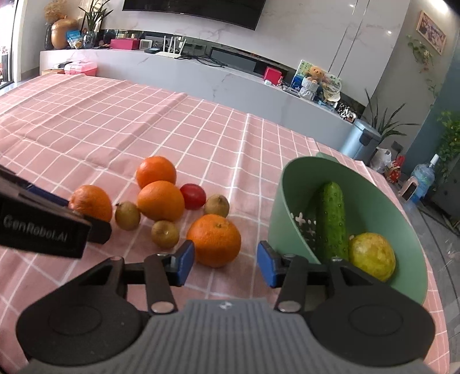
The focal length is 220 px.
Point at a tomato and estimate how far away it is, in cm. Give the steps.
Pixel: (194, 194)
Edge pixels: (190, 183), (197, 208)
Span in the image = √((197 − 190)² + (208 − 183)²) = 26 px
Actual span ≈ 2.7 cm
Depth = focal length × actual span ÷ span in the image = 220 × 2.7 ÷ 26 = 22.8 cm
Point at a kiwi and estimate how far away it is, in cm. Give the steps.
Pixel: (218, 204)
Edge pixels: (205, 202), (229, 207)
Span in the image = √((229 − 205)² + (207 − 202)²) = 25 px
Actual span ≈ 2.4 cm
Depth = focal length × actual span ÷ span in the image = 220 × 2.4 ÷ 25 = 21.1 cm
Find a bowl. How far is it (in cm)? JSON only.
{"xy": [369, 212], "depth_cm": 24.1}
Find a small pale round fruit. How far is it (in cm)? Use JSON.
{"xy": [126, 213], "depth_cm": 17.2}
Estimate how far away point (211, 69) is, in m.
1.397
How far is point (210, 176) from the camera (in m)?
0.277
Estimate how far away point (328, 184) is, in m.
0.243
